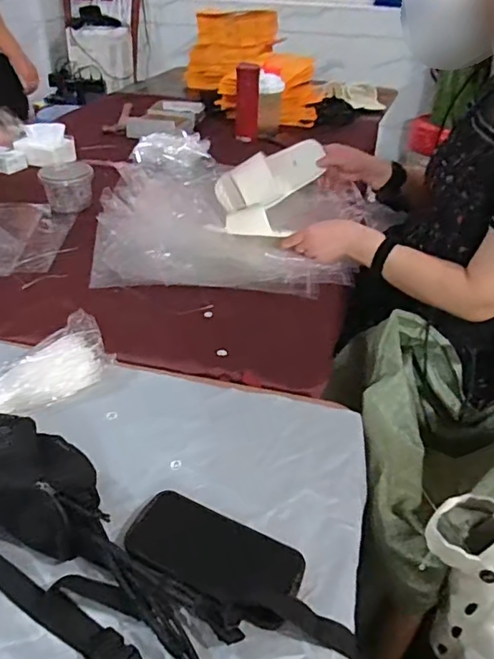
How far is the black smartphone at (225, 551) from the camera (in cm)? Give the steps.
Edges: (134, 517), (297, 595)
Physical size parallel to the image plane ≈ 17.3 cm
Apparent size = sqrt((297 - 134)^2 + (595 - 517)^2) = 181 px
Focal length ≈ 540 px
Distance = focal length * physical size / apparent size = 540 * 17.3 / 181 = 51.6 cm
